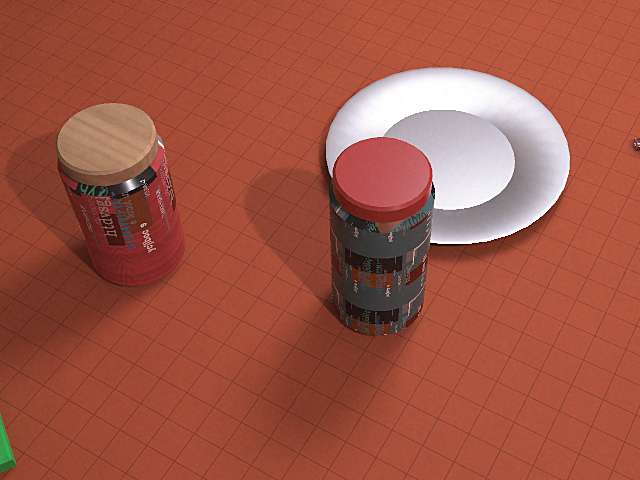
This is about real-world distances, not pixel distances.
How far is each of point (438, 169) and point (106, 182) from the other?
0.962 feet

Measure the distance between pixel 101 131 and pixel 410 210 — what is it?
0.739 ft

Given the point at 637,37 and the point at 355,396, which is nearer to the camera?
the point at 355,396

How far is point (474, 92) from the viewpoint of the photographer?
0.83m

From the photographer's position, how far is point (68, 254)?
740mm

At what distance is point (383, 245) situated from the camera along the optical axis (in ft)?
1.94

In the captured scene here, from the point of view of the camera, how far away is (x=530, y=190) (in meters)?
0.75

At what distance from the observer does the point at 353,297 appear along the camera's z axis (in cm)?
64.8

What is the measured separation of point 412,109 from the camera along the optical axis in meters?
0.82

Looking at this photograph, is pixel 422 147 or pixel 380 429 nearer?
pixel 380 429

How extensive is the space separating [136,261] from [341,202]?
188mm

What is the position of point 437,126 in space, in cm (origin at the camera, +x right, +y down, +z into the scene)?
(10.4, -10.0, 81.1)

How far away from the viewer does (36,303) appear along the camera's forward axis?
71.1 centimetres

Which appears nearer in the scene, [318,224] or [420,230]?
[420,230]

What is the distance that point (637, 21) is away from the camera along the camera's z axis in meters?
0.90

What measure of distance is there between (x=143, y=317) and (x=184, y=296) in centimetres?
3.5

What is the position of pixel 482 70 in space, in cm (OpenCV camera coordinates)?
(15.3, -15.9, 86.0)
